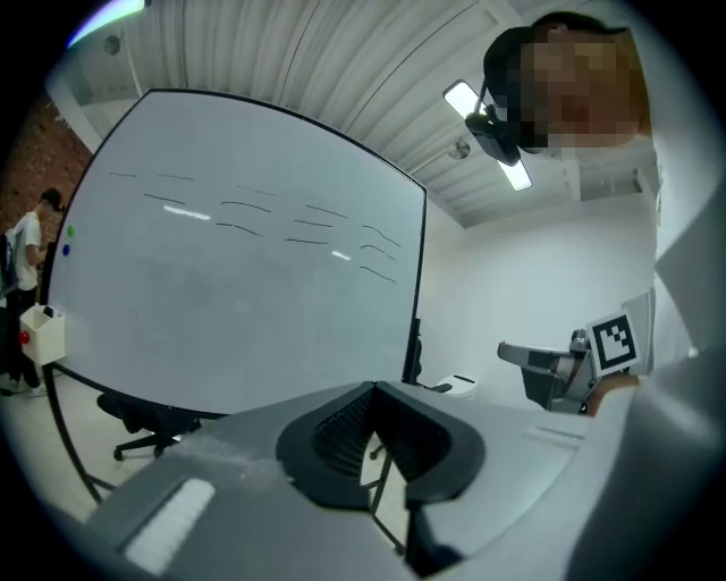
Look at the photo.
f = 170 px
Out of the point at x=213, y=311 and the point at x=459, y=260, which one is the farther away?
Probably the point at x=459, y=260.
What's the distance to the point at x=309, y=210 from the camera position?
It's 0.39 m away.
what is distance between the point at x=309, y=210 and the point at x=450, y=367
Best guess: 2.07 m.
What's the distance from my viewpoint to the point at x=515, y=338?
1.36 m or so.
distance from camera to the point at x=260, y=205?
Looks like 0.33 m.
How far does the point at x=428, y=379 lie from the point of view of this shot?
Maybe 1.91 m.
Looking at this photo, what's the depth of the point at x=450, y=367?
The point at x=450, y=367 sits about 1.77 m away.
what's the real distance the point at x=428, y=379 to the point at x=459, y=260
Straight line: 1.56 m.
